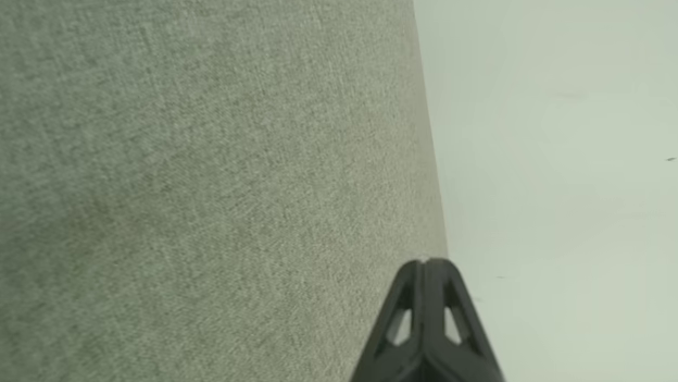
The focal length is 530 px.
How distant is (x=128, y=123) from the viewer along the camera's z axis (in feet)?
0.438

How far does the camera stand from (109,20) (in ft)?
0.422

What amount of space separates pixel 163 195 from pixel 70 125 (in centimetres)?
3.0

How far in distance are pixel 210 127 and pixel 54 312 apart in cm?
6.4

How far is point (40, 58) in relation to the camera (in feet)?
0.374

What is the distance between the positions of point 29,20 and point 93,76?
17mm

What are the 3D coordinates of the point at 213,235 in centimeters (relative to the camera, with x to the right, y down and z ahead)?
(-3.6, 1.3, 15.9)

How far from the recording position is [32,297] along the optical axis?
11.2 centimetres

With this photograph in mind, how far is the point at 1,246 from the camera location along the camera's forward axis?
10.7 centimetres

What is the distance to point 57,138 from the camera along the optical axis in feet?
0.384

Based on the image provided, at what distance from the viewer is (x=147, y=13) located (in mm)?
139

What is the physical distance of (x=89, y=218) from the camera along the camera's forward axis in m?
0.124

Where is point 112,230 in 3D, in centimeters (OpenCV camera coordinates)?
(-5.1, 0.9, 12.9)

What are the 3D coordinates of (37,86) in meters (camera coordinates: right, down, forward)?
(-0.059, -0.020, 0.113)

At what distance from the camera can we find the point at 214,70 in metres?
0.161
